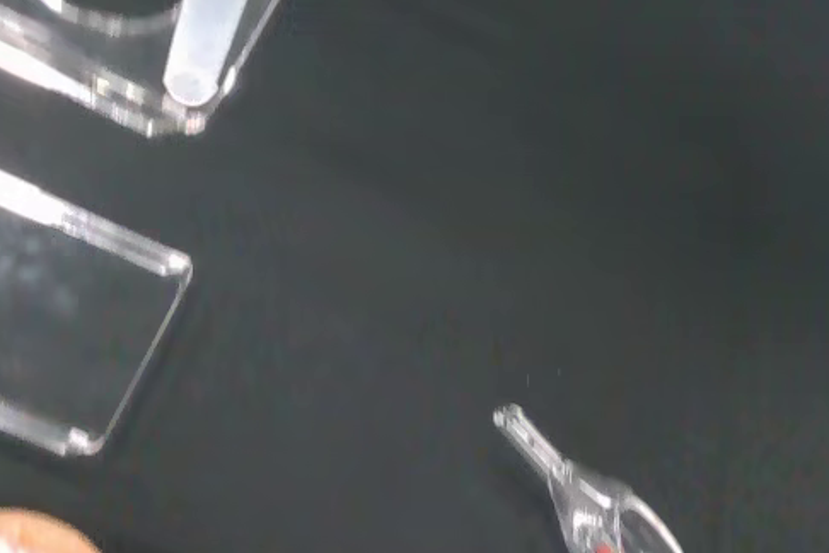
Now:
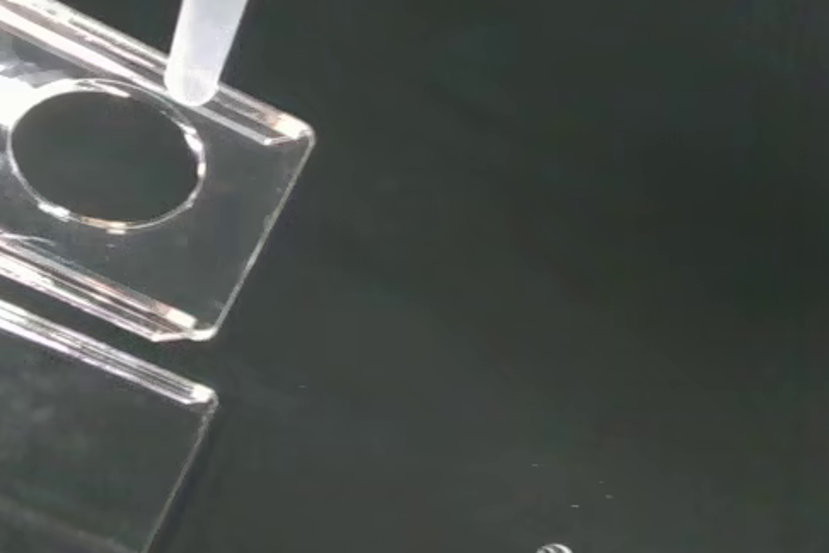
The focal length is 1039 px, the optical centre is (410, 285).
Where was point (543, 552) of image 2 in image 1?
[497, 412]
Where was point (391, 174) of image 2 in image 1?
[358, 78]
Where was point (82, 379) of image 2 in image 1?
[63, 245]
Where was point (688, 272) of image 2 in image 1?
[639, 180]
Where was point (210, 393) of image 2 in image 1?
[186, 263]
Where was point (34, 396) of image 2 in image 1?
[17, 258]
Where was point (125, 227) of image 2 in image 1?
[120, 27]
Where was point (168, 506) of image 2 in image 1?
[145, 361]
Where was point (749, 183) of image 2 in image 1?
[698, 105]
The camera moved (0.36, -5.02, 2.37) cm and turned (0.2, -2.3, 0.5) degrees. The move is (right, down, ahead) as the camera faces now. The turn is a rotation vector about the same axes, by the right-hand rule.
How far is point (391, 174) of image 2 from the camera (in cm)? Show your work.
Match in image 1: (358, 78)
Lens distortion: small
Without the rotation = (358, 78) rotated by (-0.2, 2.3, -0.5) degrees = (398, 82)
Disparity in y = 82 − 174 = -92 px
Pixels from centre = 82 − 285 = -203 px
Depth = (focal length × move down − pixels from centre × move ahead) ÷ disparity = (1039 × (-5.02) − (-203) × 2.37) ÷ (-92) = (-5215.78 − (-481.11)) ÷ (-92) = -4734.67 ÷ (-92) = 51.5 cm
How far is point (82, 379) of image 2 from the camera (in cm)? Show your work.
Match in image 1: (63, 245)
Lens distortion: small
Without the rotation = (63, 245) rotated by (-0.2, 2.3, -0.5) degrees = (108, 252)
Disparity in y = 252 − 379 = -127 px
Pixels from centre = 252 − 285 = -33 px
Depth = (focal length × move down − pixels from centre × move ahead) ÷ disparity = (1039 × (-5.02) − (-33) × 2.37) ÷ (-127) = (-5215.78 − (-78.21)) ÷ (-127) = -5137.57 ÷ (-127) = 40.5 cm
